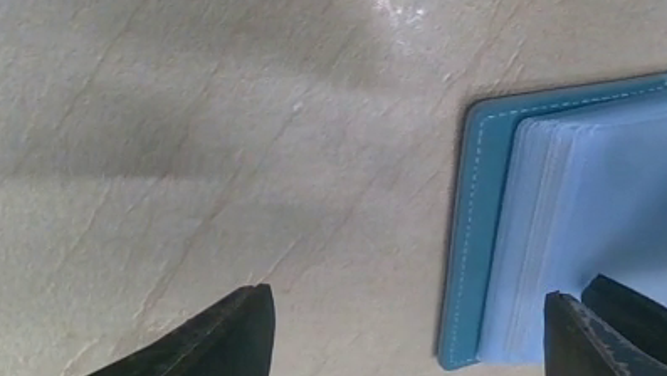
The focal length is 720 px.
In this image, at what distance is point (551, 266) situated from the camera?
205 mm

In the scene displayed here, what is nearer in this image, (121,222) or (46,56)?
(46,56)

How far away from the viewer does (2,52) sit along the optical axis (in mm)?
145

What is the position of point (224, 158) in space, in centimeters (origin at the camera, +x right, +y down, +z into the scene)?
(-2.4, -0.7, 17.1)

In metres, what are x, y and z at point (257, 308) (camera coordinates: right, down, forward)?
(-0.013, 0.022, 0.135)

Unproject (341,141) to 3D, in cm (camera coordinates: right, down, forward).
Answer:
(0.3, -1.1, 17.6)

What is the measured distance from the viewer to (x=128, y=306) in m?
0.191

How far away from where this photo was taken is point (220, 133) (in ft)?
0.548

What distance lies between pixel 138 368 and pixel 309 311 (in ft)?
0.361

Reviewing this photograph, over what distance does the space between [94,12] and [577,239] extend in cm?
13.6

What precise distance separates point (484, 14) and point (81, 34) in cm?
8.5

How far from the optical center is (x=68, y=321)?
0.189 m

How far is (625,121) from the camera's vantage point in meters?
0.179

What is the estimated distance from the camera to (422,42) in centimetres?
16.5

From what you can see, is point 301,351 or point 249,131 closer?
point 249,131

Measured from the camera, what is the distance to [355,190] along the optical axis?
187 millimetres

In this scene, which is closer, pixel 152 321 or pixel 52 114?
pixel 52 114

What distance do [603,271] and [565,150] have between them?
54 mm

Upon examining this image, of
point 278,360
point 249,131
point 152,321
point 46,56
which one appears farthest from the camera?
point 278,360

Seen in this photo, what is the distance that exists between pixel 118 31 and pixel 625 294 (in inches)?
5.71

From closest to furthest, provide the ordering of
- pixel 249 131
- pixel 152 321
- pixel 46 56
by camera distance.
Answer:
1. pixel 46 56
2. pixel 249 131
3. pixel 152 321

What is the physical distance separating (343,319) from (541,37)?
10.0 cm

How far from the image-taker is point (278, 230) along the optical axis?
0.619ft
